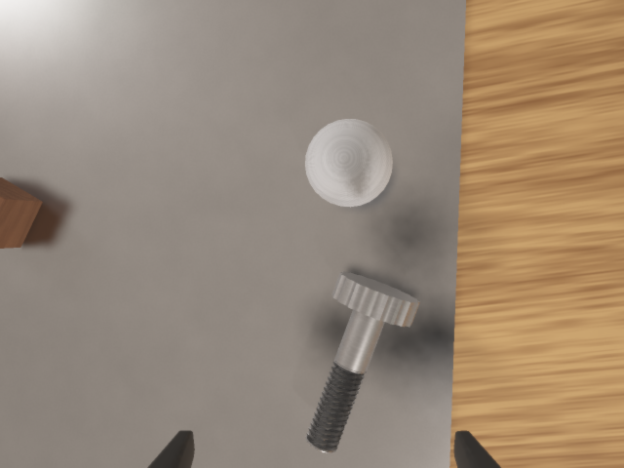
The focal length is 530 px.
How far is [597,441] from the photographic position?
0.247 metres

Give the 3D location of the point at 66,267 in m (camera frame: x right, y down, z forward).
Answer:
(-0.134, 0.018, 0.291)

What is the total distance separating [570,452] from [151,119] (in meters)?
0.264

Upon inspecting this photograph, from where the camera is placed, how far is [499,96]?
253 mm

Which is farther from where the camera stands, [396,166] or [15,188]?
[15,188]

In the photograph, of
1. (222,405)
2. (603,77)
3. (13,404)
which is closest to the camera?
(603,77)

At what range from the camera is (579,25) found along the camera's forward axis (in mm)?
246

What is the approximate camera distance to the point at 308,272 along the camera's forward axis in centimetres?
26.8

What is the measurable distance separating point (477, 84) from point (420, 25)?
39 millimetres

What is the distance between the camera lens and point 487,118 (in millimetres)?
254

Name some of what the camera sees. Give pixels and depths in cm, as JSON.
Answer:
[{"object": "bolt", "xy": [355, 351], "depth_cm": 23.8}, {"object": "ball", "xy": [349, 163], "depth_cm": 22.4}]

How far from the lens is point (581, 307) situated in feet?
0.813

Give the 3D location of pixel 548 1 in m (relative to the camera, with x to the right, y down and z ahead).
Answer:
(0.110, -0.108, 0.249)

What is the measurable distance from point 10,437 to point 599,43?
0.365m

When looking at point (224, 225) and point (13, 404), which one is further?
point (13, 404)

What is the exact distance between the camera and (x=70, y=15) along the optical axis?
0.289 meters

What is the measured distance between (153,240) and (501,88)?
190 millimetres

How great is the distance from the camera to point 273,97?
0.270 m
